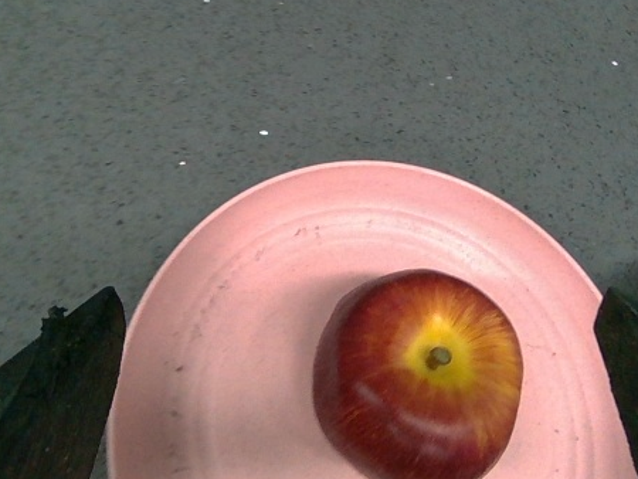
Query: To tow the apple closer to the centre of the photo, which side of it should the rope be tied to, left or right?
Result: left
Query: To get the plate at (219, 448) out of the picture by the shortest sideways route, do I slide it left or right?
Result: left
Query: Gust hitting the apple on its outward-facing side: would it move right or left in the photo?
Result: left
